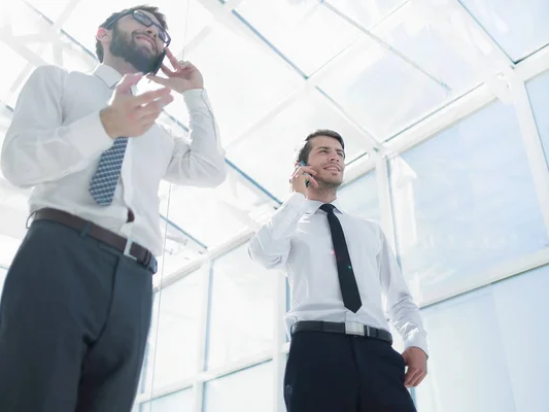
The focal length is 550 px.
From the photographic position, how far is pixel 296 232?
202 centimetres

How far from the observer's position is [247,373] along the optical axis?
5.28m

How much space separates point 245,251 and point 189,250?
879 mm

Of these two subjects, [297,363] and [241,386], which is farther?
[241,386]

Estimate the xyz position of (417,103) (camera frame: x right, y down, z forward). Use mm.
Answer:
(1115, -798, 4303)

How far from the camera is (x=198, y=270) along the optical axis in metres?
6.56

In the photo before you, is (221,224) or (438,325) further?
(221,224)

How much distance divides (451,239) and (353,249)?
2.10 m

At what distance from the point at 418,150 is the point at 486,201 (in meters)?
0.89

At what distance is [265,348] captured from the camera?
205 inches

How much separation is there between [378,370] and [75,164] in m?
1.02

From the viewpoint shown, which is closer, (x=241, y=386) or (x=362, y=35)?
(x=362, y=35)

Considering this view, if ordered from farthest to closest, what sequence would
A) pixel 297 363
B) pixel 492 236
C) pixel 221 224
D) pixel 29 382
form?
pixel 221 224 → pixel 492 236 → pixel 297 363 → pixel 29 382

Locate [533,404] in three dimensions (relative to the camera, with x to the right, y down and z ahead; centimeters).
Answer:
(139, 107, 297)

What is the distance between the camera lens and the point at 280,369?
4.84 m

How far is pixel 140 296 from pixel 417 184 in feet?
11.5

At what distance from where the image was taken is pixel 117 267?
1.03 m

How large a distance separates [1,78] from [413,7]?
3.80m

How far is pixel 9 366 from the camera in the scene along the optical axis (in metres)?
0.86

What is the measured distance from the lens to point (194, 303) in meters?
6.43

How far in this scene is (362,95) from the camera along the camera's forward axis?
4.48 meters

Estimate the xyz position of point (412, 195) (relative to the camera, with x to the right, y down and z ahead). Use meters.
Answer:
(1.07, -0.08, 4.28)

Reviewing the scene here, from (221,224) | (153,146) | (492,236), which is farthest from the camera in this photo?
(221,224)
